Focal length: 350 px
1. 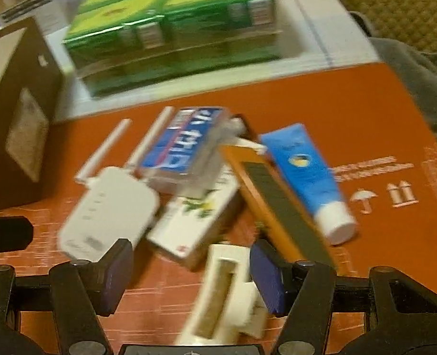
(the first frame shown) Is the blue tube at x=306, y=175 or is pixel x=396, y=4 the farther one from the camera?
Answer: Pixel x=396, y=4
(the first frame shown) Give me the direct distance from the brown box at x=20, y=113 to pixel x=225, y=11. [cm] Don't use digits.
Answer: Twenty-six centimetres
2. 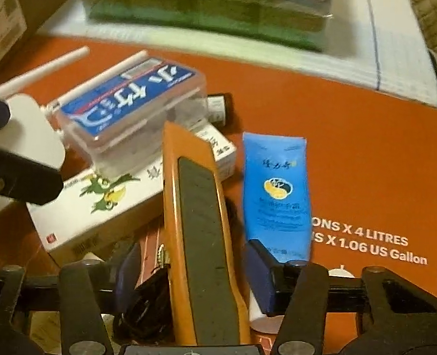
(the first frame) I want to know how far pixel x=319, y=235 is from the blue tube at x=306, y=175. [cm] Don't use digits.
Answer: Seven centimetres
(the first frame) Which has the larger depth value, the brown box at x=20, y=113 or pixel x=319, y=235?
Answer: The brown box at x=20, y=113
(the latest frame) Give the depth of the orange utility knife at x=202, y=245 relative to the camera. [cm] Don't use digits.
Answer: Seventeen centimetres
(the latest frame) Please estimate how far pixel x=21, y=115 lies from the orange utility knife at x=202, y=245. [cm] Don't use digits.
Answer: Fourteen centimetres
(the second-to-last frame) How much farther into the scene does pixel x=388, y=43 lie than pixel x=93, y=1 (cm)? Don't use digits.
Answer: Seventeen centimetres
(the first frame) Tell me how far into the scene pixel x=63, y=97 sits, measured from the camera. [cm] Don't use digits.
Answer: Forty-eight centimetres
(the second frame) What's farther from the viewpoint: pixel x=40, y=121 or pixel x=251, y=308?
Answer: Pixel x=40, y=121
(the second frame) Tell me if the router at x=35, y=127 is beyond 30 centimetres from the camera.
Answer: No
